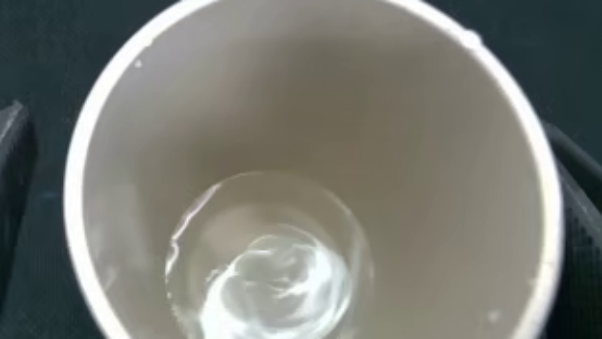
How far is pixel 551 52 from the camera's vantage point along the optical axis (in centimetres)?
23.0

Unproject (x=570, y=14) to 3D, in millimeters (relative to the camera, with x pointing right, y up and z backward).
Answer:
(94, 55, -236)

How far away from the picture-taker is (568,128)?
0.220 m

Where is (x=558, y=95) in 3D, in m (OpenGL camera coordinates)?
(0.085, 0.025, -0.224)

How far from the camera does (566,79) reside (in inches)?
8.94

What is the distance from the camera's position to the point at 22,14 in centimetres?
21.4

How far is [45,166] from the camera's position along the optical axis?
7.78 inches

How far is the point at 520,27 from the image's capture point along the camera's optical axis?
0.760 feet

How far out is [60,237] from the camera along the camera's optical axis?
19.0 centimetres

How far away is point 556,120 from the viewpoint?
0.725ft
